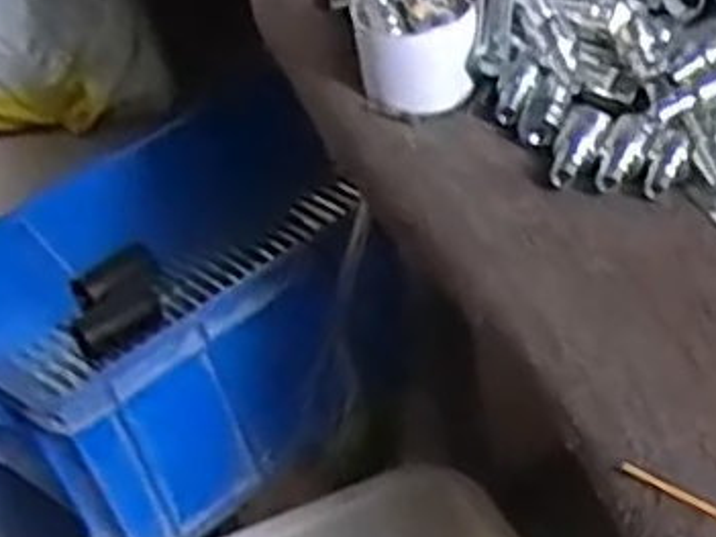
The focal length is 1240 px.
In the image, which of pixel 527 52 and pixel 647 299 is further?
pixel 527 52

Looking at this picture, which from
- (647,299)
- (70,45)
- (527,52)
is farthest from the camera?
(70,45)

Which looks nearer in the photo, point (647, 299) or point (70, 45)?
point (647, 299)

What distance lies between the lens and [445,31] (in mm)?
630

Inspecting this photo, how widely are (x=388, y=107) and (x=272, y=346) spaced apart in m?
0.257

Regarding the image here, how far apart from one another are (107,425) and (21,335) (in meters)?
0.289

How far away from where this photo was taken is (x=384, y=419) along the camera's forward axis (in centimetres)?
91.0

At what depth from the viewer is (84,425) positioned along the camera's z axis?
0.777 metres

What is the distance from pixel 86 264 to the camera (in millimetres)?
1079

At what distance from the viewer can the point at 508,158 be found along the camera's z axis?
60.5 cm

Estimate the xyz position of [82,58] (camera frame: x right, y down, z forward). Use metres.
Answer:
(-0.343, -0.268, 1.658)

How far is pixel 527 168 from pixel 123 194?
594 millimetres

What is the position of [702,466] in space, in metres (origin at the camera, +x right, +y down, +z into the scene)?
(0.126, 0.073, 0.443)

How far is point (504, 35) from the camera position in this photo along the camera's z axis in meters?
0.643

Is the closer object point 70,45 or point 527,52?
point 527,52

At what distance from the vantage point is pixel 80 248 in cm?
107.8

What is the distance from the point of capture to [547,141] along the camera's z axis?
0.602 meters

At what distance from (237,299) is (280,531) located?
0.495 ft

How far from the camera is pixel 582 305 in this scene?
52.2cm

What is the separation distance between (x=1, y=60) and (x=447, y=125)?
1.185m

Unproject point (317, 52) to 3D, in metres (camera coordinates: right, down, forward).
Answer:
(-0.021, -0.120, 0.702)

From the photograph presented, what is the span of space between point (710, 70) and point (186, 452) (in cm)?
43.1

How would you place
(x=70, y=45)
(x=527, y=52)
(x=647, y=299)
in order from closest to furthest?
(x=647, y=299) → (x=527, y=52) → (x=70, y=45)
